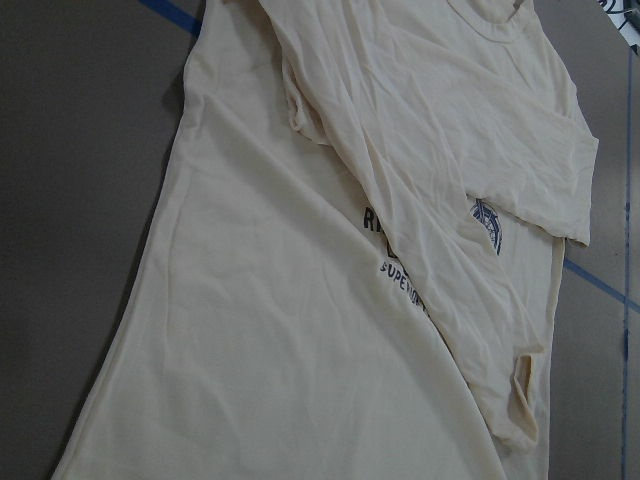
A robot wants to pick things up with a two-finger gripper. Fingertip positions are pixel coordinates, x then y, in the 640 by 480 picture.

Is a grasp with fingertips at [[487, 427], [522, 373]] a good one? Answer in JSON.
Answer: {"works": false, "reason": "misses"}

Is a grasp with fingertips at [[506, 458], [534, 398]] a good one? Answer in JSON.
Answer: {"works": true}

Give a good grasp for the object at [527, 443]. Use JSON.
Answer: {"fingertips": [[510, 463], [533, 397]]}

